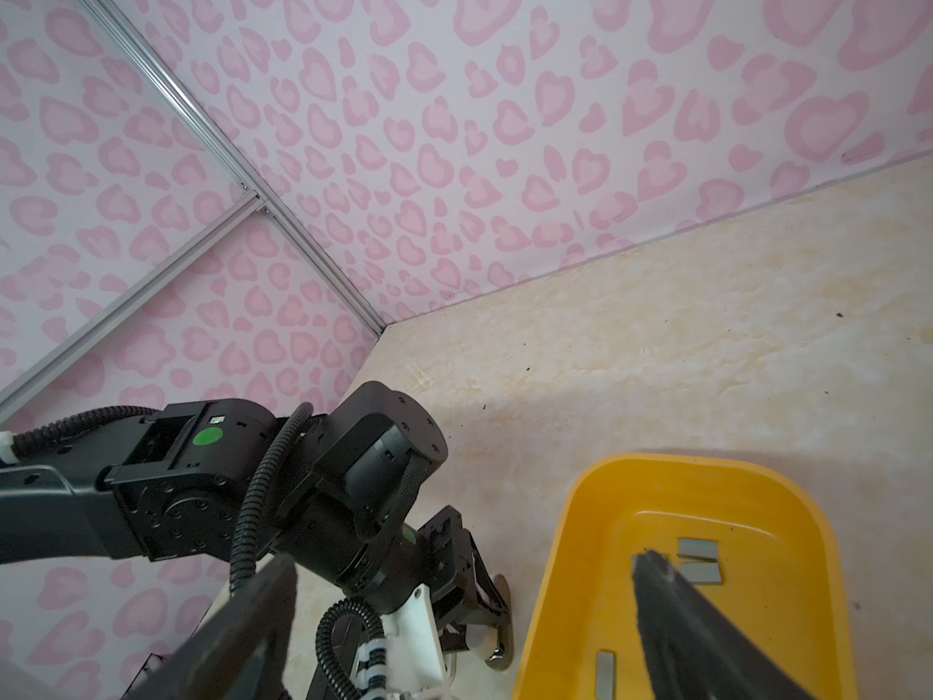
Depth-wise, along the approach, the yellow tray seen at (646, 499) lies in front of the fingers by 18.5 cm.
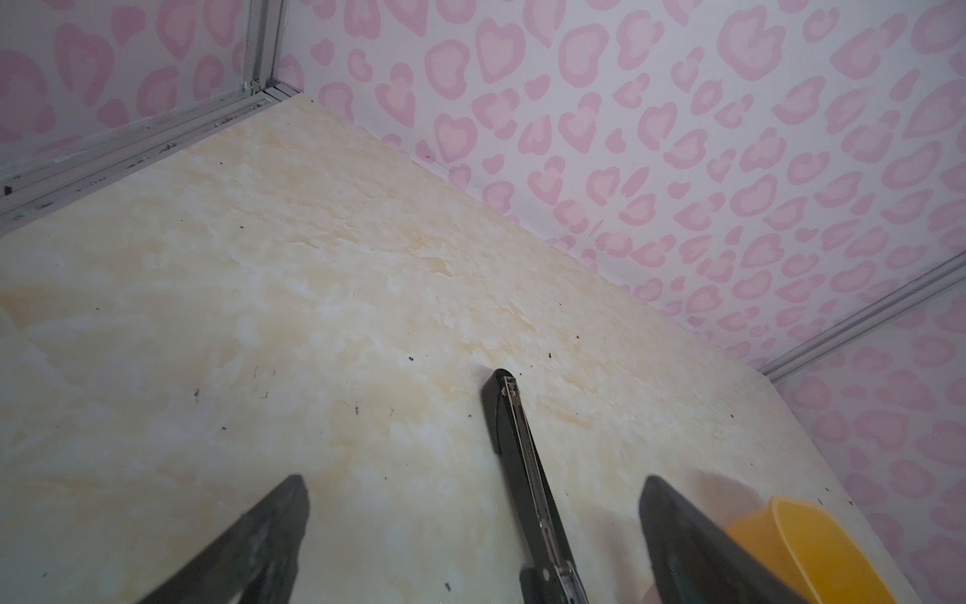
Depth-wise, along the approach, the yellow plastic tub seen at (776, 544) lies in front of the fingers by 11.8 cm.
